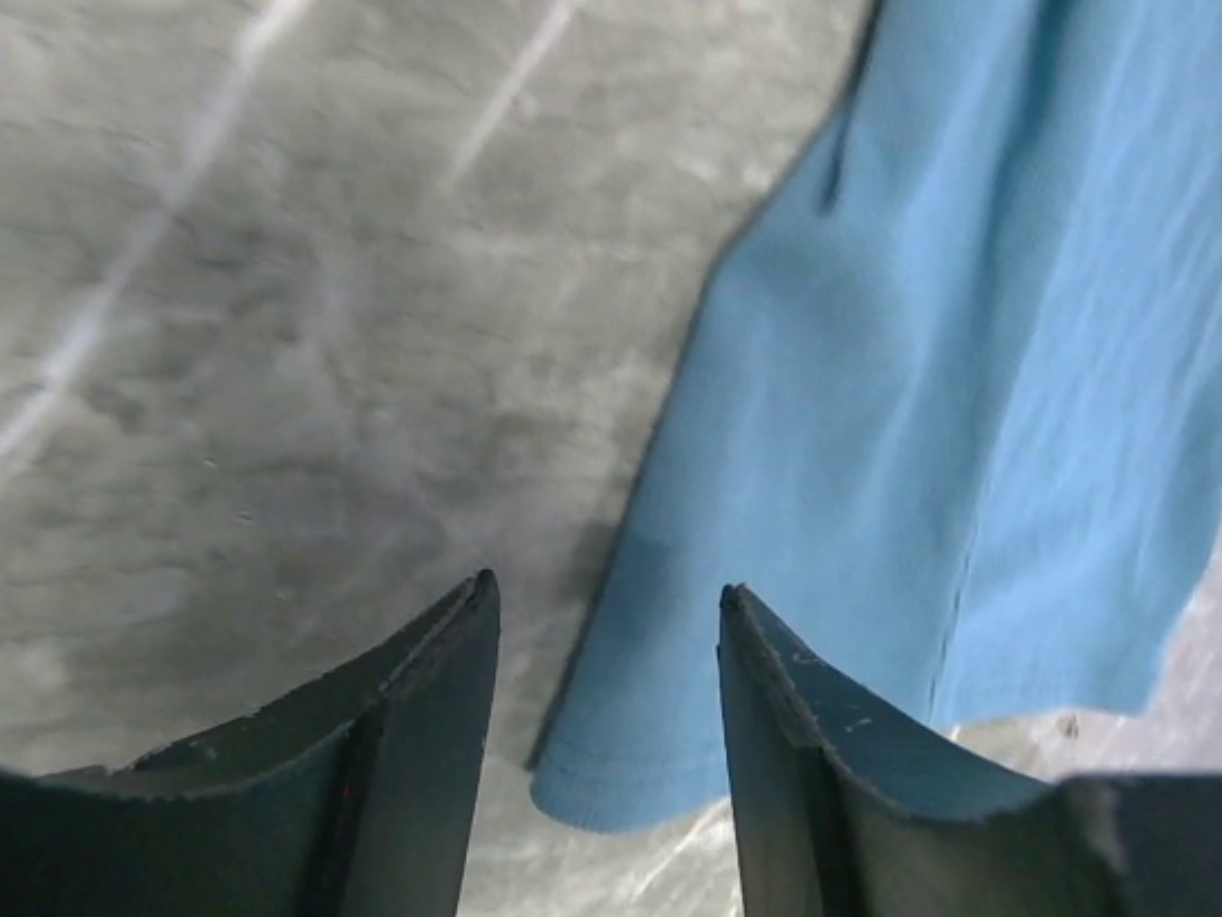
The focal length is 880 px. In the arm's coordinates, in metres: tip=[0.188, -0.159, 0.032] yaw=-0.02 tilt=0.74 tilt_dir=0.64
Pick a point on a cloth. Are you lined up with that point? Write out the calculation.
Cloth: at (976, 366)
Spot straight below the gripper: (539, 544)
Error right in the picture ≈ 0.101 m
Error up in the picture ≈ 0.022 m
Picture right, in the arm's axes = (cos(yaw), sin(yaw)) = (cos(-0.02), sin(-0.02)) = (1.000, -0.020)
Picture up, in the arm's axes = (-sin(yaw), cos(yaw)) = (0.020, 1.000)
Move = error right × picture right + error up × picture up = 0.101 × (1.000, -0.020) + 0.022 × (0.020, 1.000) = (0.101, 0.020) m
Target = tip + move = (0.188, -0.159) + (0.101, 0.020) = (0.289, -0.139) m
Distance to move = √(0.101² + 0.020²) = 0.103 m
Lined up (within 0.02 m)? 0.103 ≥ 0.02, so no
